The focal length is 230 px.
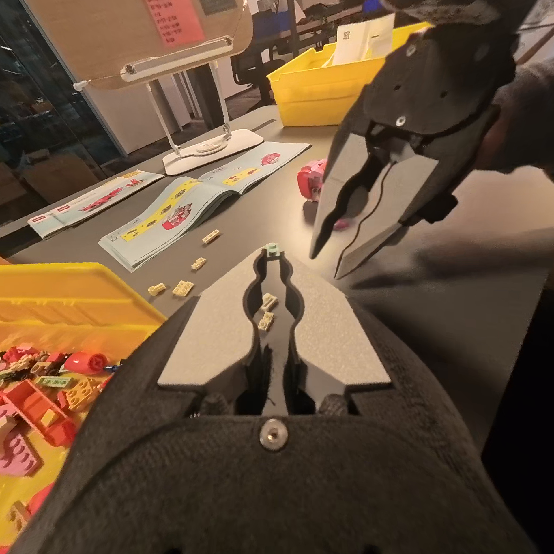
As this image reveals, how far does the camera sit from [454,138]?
13.5 centimetres

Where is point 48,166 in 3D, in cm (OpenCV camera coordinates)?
(-204.9, -98.8, 208.6)

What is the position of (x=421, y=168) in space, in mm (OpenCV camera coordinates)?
(91, -69, 146)

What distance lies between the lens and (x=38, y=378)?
194 mm

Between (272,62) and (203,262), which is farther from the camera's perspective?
(272,62)

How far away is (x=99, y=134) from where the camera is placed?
10.658 ft

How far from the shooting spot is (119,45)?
15.00 inches

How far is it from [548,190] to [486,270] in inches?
5.69

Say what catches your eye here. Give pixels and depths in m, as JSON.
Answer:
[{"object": "small mint-green brick", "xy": [273, 251], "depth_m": 0.144}, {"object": "open instruction booklet", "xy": [191, 209], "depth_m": 0.339}]

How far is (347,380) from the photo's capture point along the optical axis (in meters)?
0.065

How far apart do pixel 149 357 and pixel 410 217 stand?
16.2cm

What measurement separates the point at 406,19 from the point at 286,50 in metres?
0.898

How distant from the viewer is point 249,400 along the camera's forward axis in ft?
0.522

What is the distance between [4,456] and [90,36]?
549 millimetres

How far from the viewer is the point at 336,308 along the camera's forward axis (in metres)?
0.091

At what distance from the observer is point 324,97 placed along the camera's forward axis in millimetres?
465

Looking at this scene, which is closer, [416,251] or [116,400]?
[116,400]

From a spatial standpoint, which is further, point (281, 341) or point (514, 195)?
point (514, 195)
